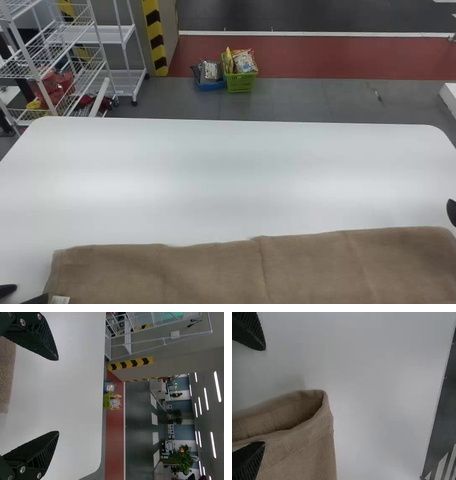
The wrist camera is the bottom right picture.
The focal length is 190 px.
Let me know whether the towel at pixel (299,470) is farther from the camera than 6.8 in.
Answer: yes
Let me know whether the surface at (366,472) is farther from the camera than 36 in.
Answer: no
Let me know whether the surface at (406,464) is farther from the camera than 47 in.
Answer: no
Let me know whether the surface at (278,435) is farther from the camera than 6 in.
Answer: yes
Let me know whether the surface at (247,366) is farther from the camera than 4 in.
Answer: yes
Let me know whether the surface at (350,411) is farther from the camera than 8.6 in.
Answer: yes
